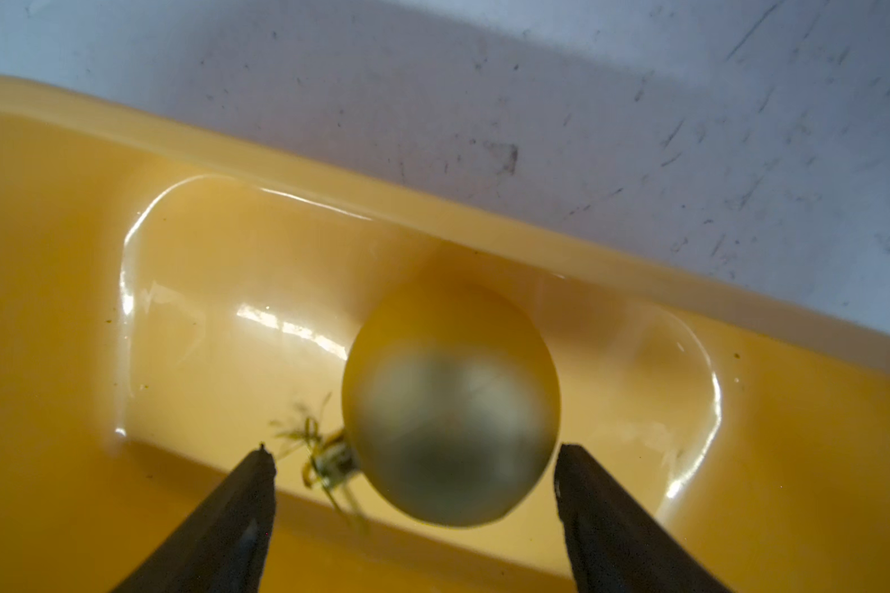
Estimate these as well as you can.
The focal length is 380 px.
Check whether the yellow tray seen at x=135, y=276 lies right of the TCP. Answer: no
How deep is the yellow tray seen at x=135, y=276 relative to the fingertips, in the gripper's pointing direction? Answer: About 5.5 cm.
